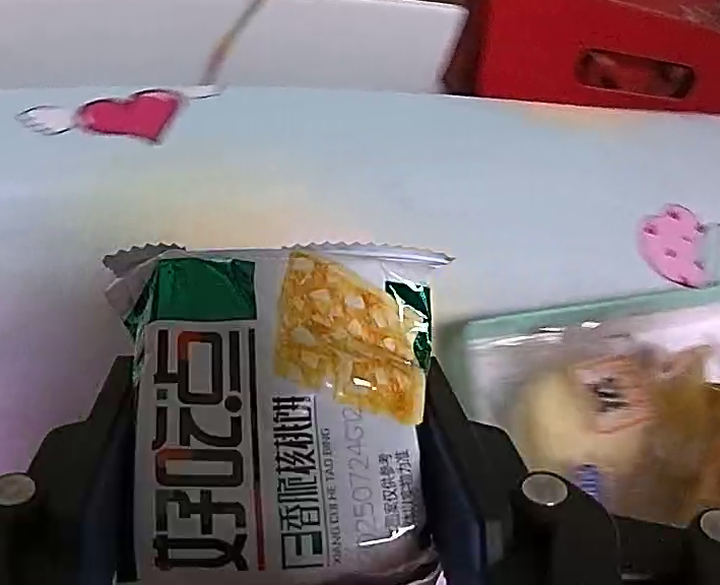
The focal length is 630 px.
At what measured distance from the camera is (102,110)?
298 mm

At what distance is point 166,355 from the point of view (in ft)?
0.32

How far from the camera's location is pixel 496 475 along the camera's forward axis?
8.8 centimetres

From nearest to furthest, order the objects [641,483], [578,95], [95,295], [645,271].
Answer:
[641,483] < [95,295] < [645,271] < [578,95]

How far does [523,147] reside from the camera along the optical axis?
1.201 ft

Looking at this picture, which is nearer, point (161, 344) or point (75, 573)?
point (75, 573)

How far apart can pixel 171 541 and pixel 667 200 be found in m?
0.38

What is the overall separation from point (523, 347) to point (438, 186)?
4.34 inches

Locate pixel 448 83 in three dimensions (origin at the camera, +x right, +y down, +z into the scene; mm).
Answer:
(74, -165, 480)

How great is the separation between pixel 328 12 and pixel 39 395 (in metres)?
0.27

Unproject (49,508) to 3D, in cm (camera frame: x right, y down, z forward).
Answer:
(-4.0, 3.0, 7.3)

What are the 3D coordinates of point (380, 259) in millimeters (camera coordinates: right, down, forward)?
(4, -6, 119)

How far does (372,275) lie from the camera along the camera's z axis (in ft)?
0.38

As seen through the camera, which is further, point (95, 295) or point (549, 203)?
point (549, 203)

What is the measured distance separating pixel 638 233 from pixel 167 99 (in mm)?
282

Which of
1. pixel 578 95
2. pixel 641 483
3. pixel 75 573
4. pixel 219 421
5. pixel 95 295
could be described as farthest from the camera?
pixel 578 95

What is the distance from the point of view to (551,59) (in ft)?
1.46

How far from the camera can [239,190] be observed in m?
0.29

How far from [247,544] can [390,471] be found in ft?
0.08

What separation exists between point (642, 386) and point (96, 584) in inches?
8.15

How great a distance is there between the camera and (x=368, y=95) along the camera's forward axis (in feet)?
1.18

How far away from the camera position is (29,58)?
0.32 m
